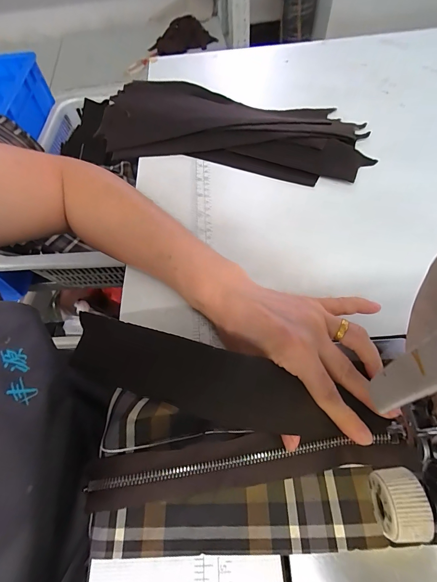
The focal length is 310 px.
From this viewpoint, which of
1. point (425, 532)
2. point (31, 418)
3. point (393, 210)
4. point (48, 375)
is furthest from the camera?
point (393, 210)

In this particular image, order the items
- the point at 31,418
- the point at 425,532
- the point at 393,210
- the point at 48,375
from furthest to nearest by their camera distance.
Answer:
the point at 393,210 > the point at 48,375 > the point at 31,418 > the point at 425,532

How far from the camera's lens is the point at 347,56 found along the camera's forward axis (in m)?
0.471

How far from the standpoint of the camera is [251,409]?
0.220 meters

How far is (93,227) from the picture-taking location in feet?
0.934

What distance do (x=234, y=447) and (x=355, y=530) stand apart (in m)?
0.087

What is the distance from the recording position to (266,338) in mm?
216

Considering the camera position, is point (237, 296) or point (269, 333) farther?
point (237, 296)

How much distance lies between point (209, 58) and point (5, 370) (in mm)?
552

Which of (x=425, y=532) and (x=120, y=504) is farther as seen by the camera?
(x=120, y=504)

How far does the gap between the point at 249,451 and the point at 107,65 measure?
88.64 inches

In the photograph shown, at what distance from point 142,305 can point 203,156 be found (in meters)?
0.206

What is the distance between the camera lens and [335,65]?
46.2cm

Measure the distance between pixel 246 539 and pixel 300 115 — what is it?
437 millimetres

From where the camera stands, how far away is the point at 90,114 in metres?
0.711

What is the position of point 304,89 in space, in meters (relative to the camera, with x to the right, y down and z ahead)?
(0.122, -0.287, 0.446)

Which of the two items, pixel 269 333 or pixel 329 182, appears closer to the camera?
pixel 269 333

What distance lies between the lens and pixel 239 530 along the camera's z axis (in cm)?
19.9

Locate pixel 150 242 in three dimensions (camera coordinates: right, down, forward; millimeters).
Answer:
(-57, -41, 266)

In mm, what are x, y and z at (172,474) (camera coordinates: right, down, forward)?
(-31, 125, 213)

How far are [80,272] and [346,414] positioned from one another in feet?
1.520

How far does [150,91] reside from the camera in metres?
0.446

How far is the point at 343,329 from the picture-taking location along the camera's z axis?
8.87 inches
